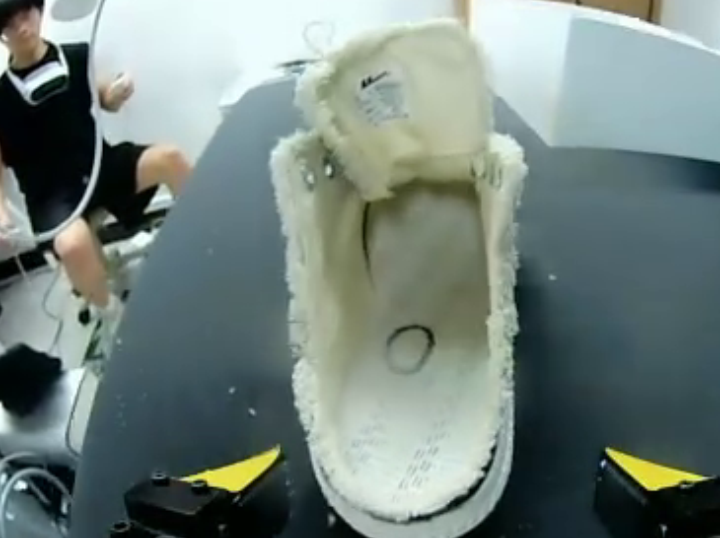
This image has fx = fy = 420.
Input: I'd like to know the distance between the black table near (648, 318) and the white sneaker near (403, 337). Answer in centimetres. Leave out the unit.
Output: 14.2
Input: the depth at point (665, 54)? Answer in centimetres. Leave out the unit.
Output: 29.4
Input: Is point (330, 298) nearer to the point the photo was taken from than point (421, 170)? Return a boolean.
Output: True
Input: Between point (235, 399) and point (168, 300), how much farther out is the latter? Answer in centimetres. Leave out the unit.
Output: 6.6
